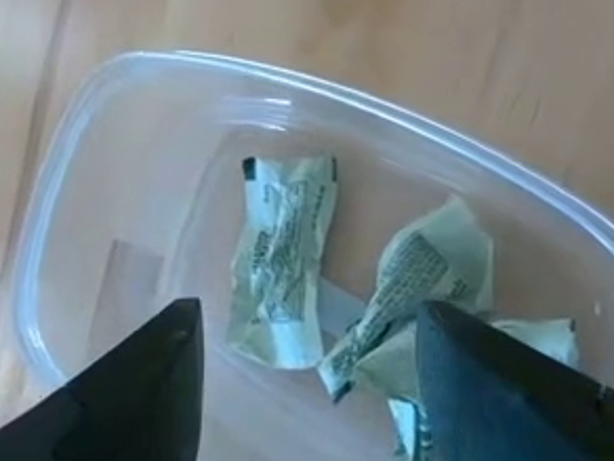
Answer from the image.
<question>From the camera, how far is pixel (549, 32)? In centimetres, please. No need to be exact.</question>
<answer>16</answer>
<question>What's the distance between pixel (549, 32) and pixel (312, 293)? In centimetres, please. No need to be exact.</question>
<answer>8</answer>
<question>If I'm looking through this camera, how far away is pixel (499, 424)? In centimetres, please. No need to be exact.</question>
<answer>8</answer>
<question>Distance, pixel (221, 97) to pixel (91, 7)? In centimetres, please. No need to be exact.</question>
<answer>7</answer>
<question>Would you say pixel (314, 184) lies more than 9 centimetres from where the camera is? (Y/N)</question>
<answer>Y</answer>
<question>Which one is farther, camera-wise: pixel (91, 7) or pixel (575, 308)?</question>
<answer>pixel (91, 7)</answer>
<question>How distant is pixel (499, 424) from pixel (314, 184)? In centimetres, please. No need to be exact.</question>
<answer>11</answer>
